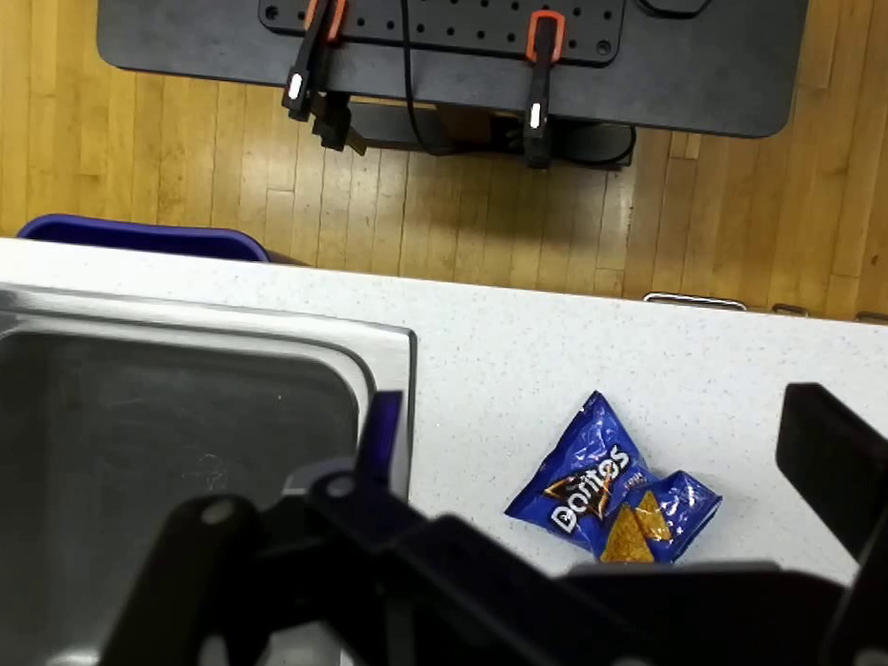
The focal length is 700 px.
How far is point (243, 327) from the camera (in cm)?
60.7
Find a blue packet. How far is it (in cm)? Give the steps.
Pixel: (593, 474)
Edges: (550, 451), (683, 550)
Apparent span = √((683 - 550)² + (550 - 451)²) = 166 px
Real span ≈ 12.6 cm
Distance = focal length × real span / apparent span = 700 × 12.6 / 166 = 53.1 cm
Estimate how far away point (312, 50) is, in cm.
58.1
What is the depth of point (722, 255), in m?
1.413
